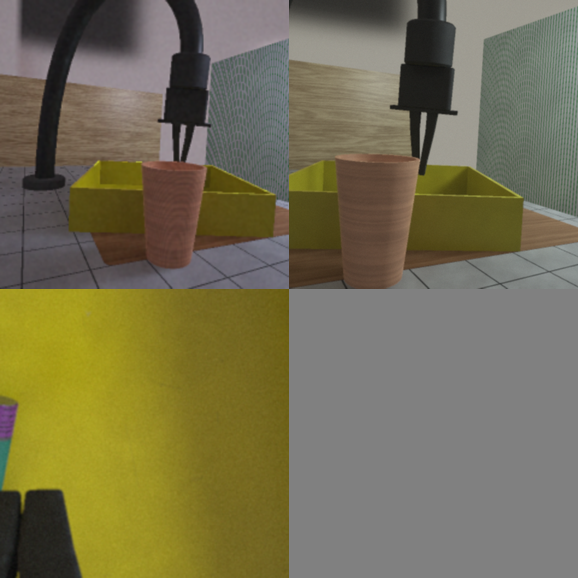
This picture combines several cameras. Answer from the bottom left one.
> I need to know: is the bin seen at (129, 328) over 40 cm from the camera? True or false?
False.
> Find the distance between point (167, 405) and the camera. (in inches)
6.4 in or so.
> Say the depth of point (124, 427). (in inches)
It's about 6.5 in away.
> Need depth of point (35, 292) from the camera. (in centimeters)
Somewhere near 14.6 cm.
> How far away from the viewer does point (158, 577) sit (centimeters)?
Depth: 18.5 cm.
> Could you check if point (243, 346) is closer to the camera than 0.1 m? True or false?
False.
